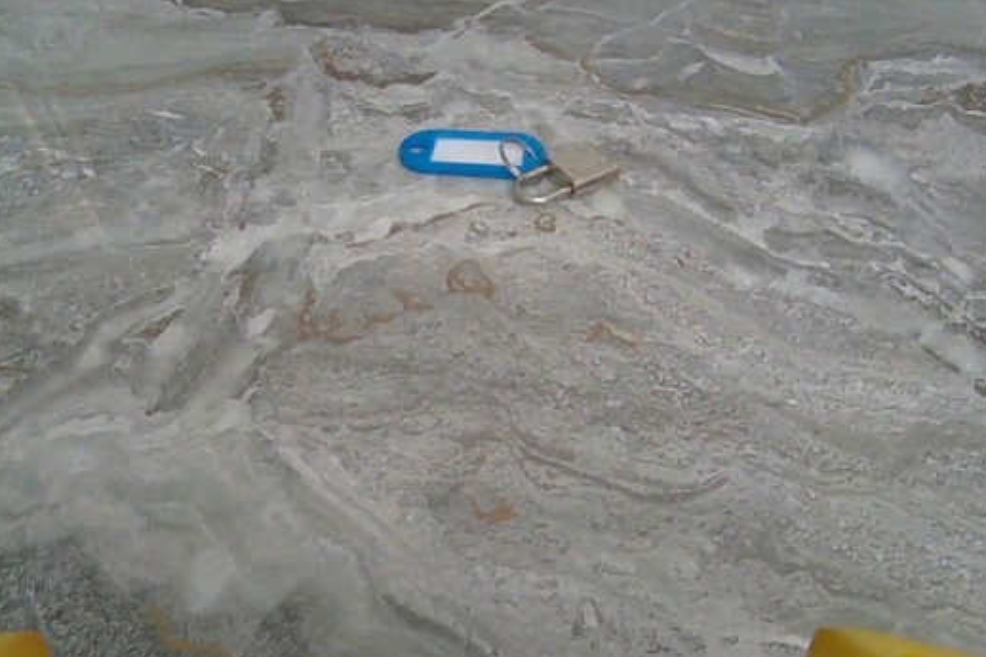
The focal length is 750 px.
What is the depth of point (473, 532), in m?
0.17
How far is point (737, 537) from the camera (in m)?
0.17
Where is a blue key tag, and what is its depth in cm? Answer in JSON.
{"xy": [434, 151], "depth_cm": 25.1}
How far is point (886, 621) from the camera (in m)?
0.15
